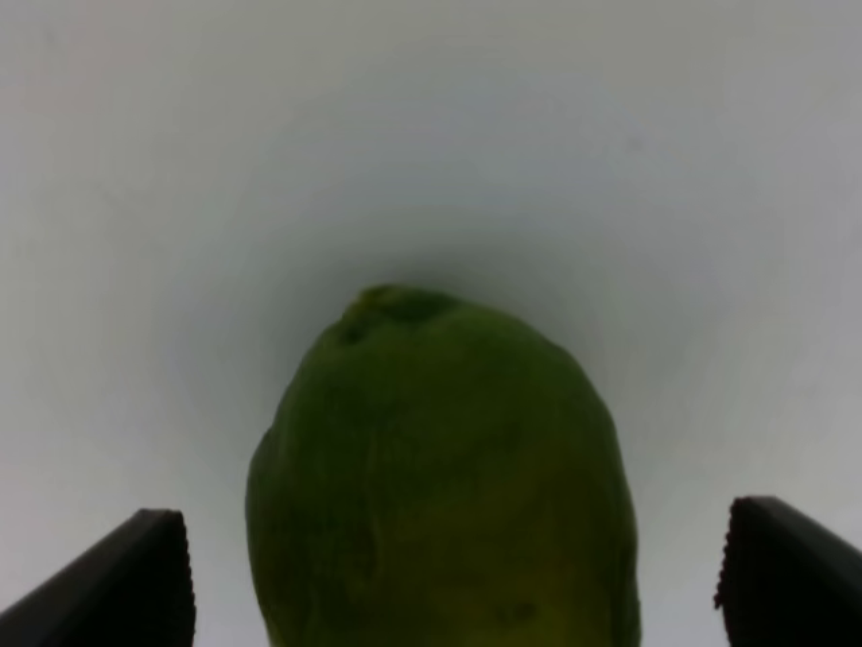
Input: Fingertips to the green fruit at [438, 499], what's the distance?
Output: 1.8 centimeters.
